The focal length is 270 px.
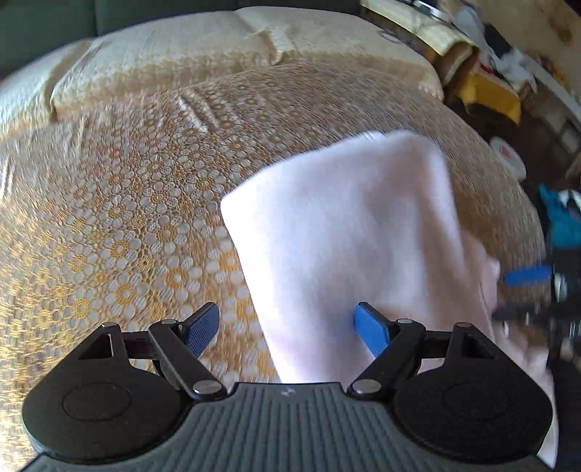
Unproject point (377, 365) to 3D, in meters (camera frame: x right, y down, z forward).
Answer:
(0.025, 0.034, 0.067)

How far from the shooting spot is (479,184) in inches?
13.33

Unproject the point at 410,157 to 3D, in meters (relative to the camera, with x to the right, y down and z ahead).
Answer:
(0.106, -0.072, 0.208)

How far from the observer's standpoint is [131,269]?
0.21 m

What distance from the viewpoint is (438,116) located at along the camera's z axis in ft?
1.37

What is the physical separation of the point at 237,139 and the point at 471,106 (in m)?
1.28

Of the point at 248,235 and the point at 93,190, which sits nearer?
the point at 248,235

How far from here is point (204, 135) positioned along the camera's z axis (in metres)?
0.29

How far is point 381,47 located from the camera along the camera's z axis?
722 mm

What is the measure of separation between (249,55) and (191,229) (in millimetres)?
582

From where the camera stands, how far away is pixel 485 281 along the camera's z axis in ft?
0.68

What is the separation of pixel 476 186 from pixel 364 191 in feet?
0.92

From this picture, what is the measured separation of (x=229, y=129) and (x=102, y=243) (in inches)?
7.68

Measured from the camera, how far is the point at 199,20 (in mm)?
696

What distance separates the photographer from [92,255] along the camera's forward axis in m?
0.20

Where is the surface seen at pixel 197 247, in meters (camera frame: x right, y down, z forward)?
(-0.077, 0.005, 0.226)

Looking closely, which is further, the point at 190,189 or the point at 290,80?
the point at 290,80

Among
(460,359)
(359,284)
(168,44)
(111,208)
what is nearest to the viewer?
(460,359)

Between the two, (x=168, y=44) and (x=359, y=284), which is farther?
(x=168, y=44)

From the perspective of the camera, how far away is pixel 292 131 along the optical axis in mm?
318

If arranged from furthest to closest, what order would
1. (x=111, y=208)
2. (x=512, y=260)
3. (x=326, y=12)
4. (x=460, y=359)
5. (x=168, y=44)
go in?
1. (x=326, y=12)
2. (x=168, y=44)
3. (x=512, y=260)
4. (x=111, y=208)
5. (x=460, y=359)

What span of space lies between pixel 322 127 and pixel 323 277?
0.25 metres

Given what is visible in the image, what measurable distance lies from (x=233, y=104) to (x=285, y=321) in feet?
1.02
